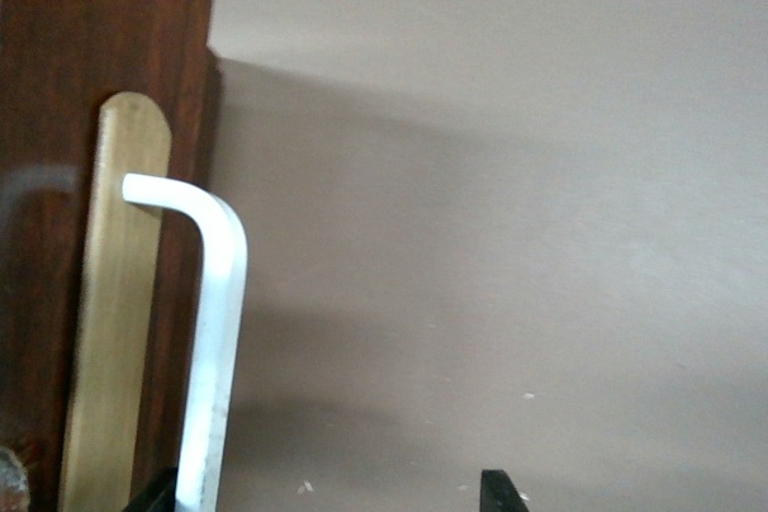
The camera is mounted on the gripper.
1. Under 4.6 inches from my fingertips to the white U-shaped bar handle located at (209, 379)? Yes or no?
Yes
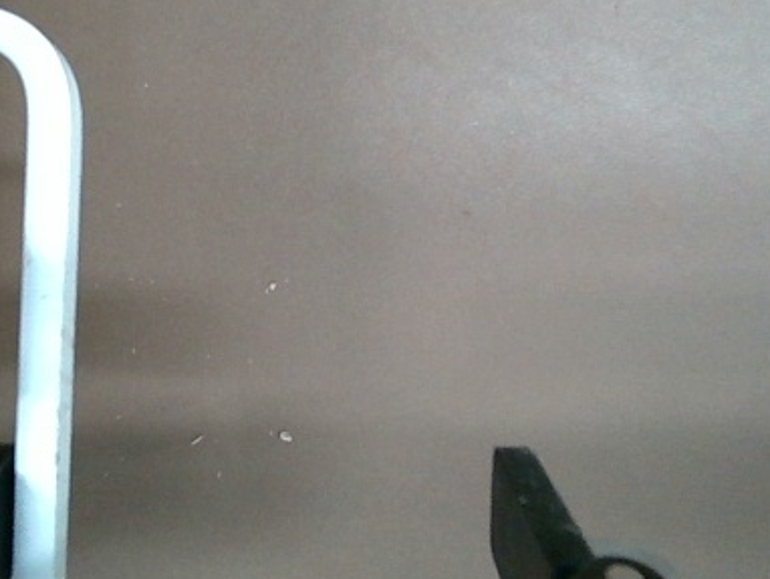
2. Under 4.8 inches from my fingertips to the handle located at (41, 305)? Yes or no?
Yes
